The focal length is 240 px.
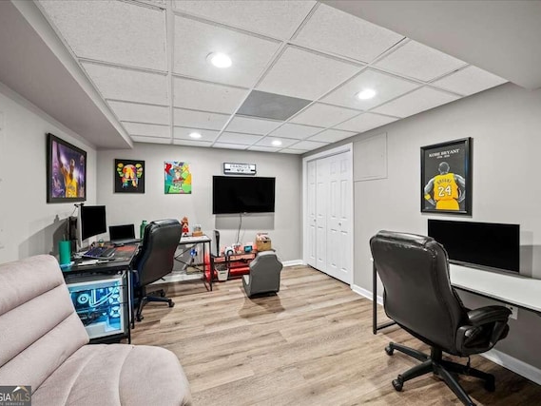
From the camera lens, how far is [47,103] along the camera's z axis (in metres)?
2.10

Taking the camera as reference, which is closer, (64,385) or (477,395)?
(64,385)

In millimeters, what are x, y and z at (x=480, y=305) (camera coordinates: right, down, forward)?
(1926, 940, 2138)

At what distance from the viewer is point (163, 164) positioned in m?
4.25

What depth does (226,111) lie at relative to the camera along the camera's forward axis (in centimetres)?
264

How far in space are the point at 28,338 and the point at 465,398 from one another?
2.54m

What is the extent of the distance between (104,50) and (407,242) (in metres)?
2.31

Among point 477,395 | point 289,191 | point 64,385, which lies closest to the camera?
point 64,385

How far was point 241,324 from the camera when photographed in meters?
2.71

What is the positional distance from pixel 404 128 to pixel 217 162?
3166 mm

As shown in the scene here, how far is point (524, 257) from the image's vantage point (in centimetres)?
191

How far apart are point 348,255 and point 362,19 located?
10.9 feet

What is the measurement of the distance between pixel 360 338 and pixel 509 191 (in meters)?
1.91

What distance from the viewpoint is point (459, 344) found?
143cm

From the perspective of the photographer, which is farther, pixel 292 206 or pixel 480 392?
pixel 292 206

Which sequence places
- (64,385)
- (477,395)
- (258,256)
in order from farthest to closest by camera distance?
(258,256), (477,395), (64,385)

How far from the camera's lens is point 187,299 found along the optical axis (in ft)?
11.1

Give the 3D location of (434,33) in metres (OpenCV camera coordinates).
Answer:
(0.90, -0.92, 1.28)

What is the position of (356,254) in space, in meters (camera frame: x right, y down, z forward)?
(1.35, 0.81, 3.71)

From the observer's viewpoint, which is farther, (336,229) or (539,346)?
(336,229)

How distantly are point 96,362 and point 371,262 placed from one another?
10.3ft

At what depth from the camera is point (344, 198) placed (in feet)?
13.1

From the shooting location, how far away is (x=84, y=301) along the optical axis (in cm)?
219
